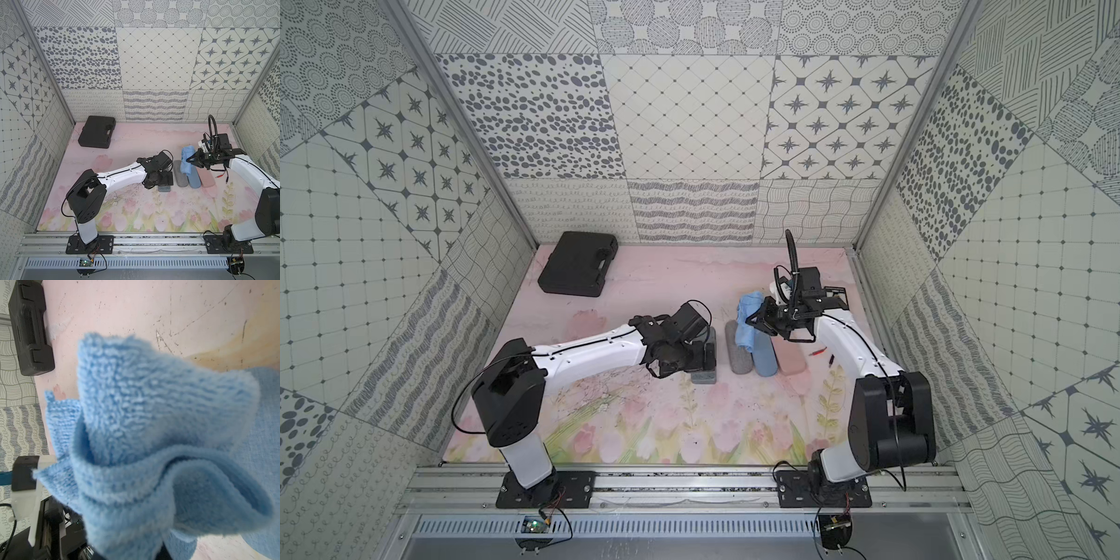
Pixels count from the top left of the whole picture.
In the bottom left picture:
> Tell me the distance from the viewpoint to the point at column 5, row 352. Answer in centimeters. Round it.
62 cm from the camera.
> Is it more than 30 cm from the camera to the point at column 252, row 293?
No
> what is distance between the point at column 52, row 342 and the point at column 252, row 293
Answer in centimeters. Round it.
About 50 cm apart.
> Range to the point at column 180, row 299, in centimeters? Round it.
Depth: 19 cm.
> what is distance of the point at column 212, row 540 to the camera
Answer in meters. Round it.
About 0.22 m.
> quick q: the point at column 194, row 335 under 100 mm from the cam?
No
